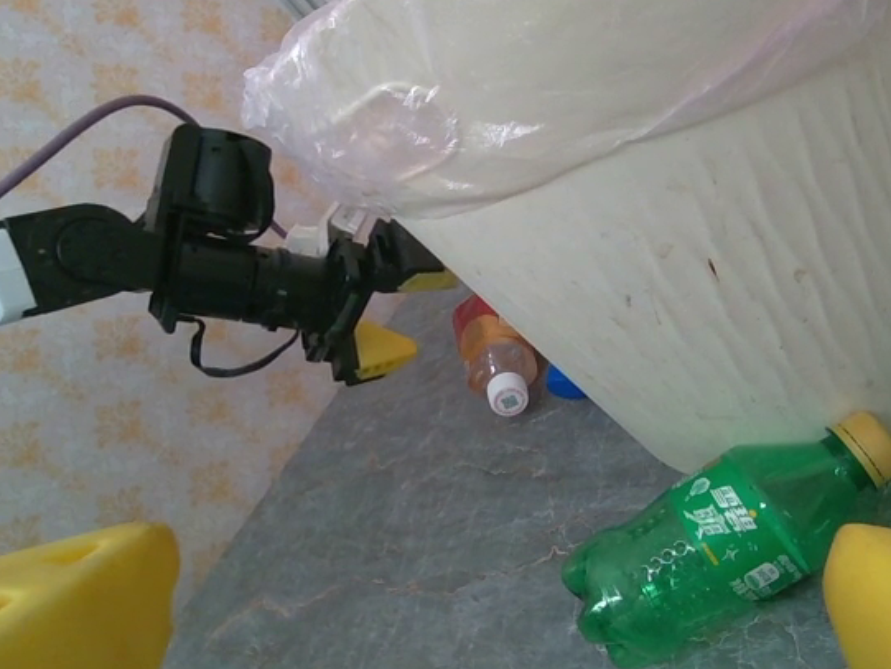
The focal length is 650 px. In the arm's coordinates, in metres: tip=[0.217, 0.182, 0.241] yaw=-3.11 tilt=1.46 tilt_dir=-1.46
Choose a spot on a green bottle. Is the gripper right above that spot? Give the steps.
Green bottle: at (727, 549)
Where the gripper would land: below the picture
Error right in the picture ≈ -0.020 m
Error up in the picture ≈ 0.110 m
Picture right, in the arm's axes = (cos(yaw), sin(yaw)) = (cos(-3.11), sin(-3.11)) = (-1.000, -0.032)
Picture up, in the arm's axes = (-sin(yaw), cos(yaw)) = (0.032, -1.000)
Move = error right * picture right + error up * picture up = -0.020 * (-1.000, -0.032) + 0.110 * (0.032, -1.000) = (0.024, -0.109) m
New position = tip + move = (0.217, 0.182) + (0.024, -0.109) = (0.241, 0.073) m
Distance to move = sqrt(0.024^2 + (-0.109)^2) = 0.112 m
Lined up (within 0.02 m)? 0.112 >= 0.02, so no
